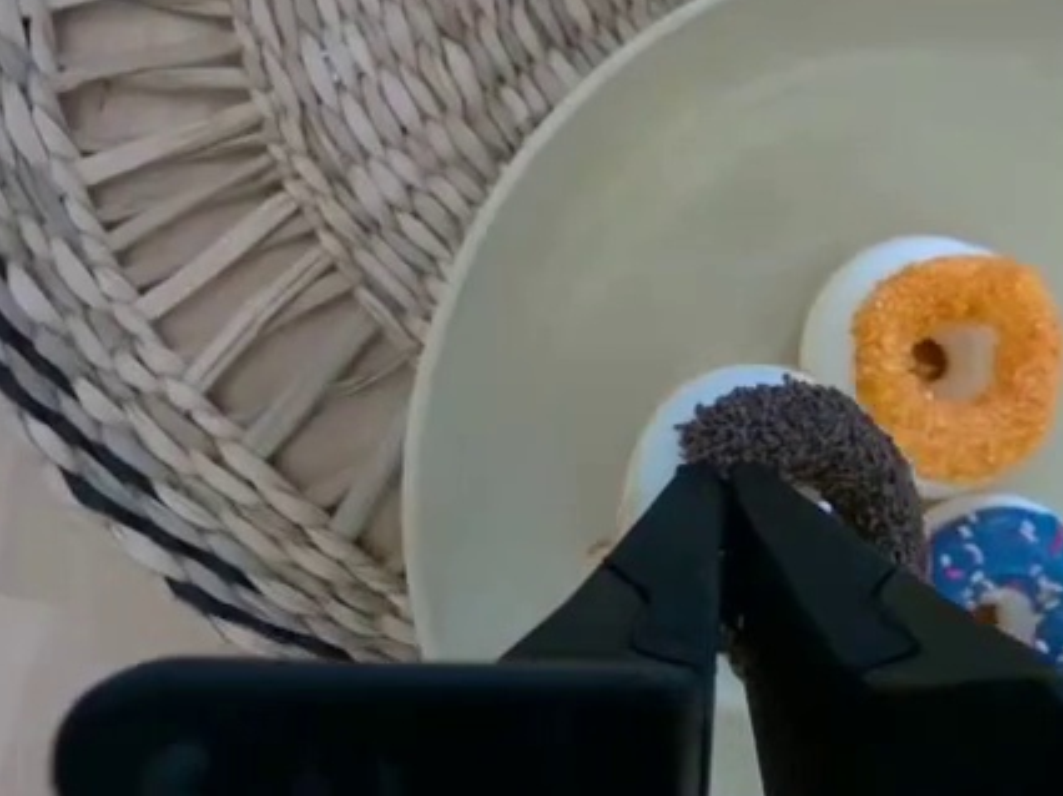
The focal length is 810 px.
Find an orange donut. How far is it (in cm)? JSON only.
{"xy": [961, 437], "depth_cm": 14.5}
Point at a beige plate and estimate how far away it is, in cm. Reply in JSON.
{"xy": [956, 88], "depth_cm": 15.8}
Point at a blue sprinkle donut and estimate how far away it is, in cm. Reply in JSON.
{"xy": [1019, 570], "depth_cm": 14.3}
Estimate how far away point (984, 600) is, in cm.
14.2
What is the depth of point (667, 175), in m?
0.156
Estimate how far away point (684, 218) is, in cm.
15.9
